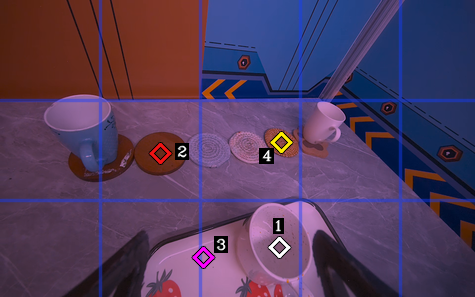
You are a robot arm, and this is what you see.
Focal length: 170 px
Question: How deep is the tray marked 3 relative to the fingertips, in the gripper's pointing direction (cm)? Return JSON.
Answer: {"value_cm": 10.7}

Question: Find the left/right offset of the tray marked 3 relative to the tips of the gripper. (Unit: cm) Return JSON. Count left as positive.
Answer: {"left_cm": 4.4}

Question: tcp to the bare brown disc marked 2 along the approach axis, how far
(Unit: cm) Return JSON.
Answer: {"value_cm": 26.4}

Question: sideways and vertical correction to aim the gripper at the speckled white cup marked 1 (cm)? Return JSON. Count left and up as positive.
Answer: {"left_cm": -8.7, "up_cm": -19.6}

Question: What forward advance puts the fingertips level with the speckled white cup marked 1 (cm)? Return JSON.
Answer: {"value_cm": 12.7}

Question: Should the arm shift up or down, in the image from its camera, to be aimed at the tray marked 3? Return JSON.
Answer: {"value": "down"}

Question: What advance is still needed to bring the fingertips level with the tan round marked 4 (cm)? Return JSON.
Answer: {"value_cm": 38.1}

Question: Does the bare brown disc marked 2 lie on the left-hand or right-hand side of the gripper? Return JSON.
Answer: {"value": "left"}

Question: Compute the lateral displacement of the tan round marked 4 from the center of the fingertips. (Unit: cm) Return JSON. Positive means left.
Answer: {"left_cm": -15.3}

